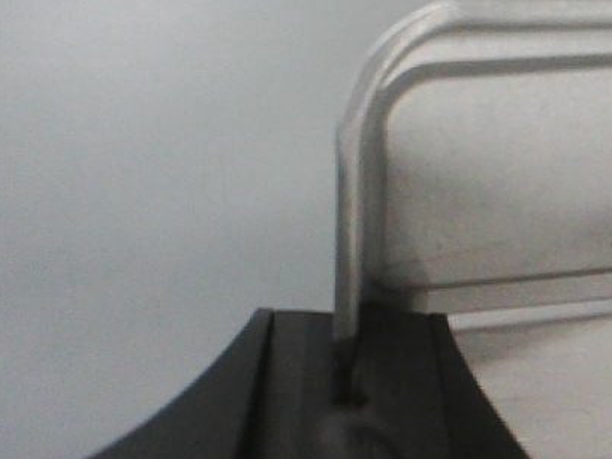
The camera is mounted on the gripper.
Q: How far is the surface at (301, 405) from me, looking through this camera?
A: 3.9 inches
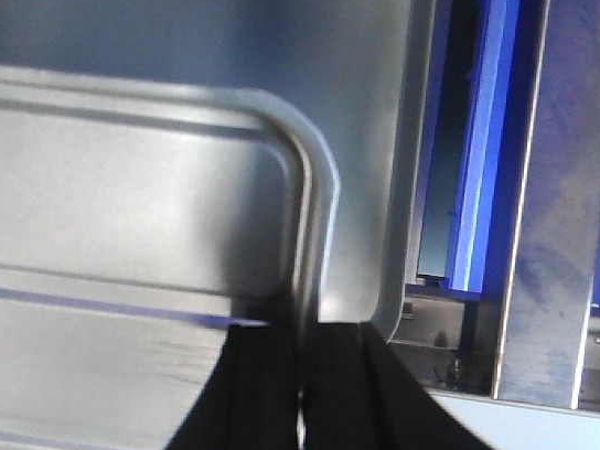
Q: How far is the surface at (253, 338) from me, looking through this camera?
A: 4.1 inches
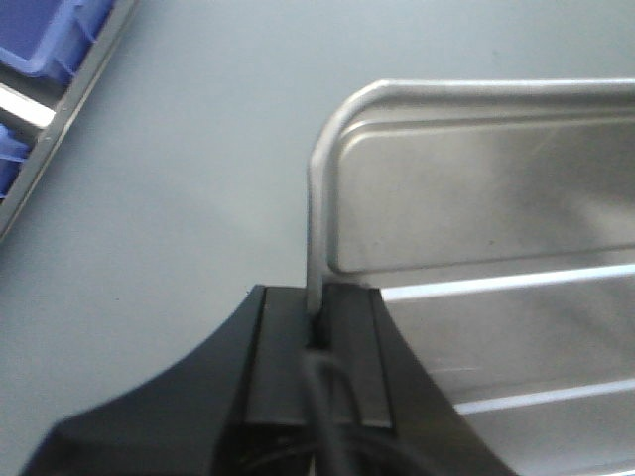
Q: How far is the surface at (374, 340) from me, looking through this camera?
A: 3.8 inches
